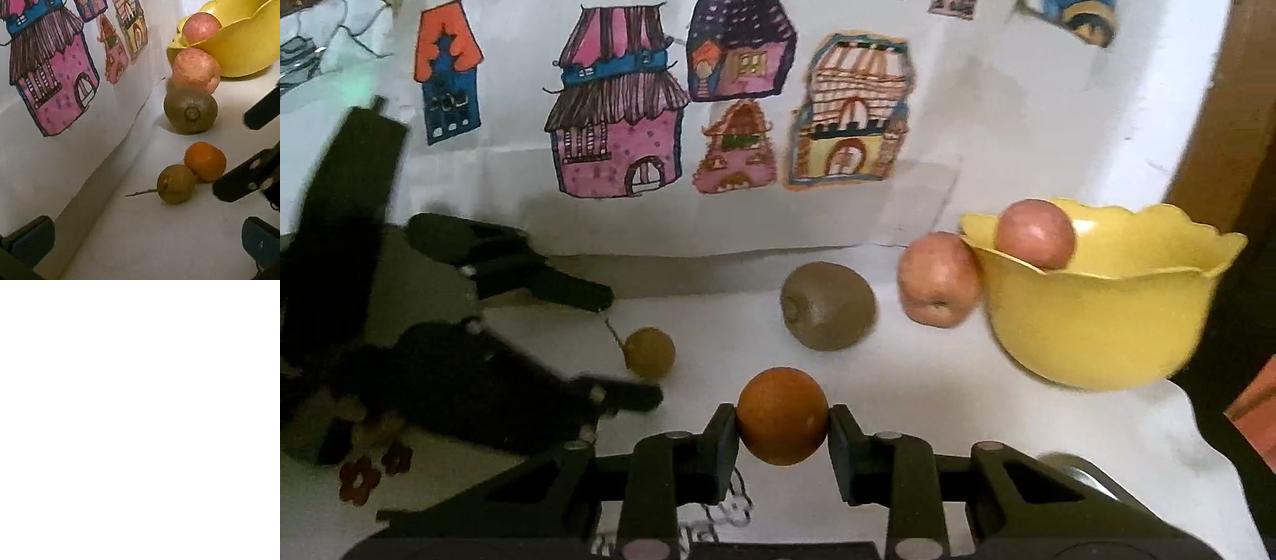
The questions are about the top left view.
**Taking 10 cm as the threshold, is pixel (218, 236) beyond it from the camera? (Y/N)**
Y

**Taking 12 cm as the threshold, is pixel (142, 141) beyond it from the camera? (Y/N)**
Y

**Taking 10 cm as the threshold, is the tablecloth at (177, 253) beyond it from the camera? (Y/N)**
Y

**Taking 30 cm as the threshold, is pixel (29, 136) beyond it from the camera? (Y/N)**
N

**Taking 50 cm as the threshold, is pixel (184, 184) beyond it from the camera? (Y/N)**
N

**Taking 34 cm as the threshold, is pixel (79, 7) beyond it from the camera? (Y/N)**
N

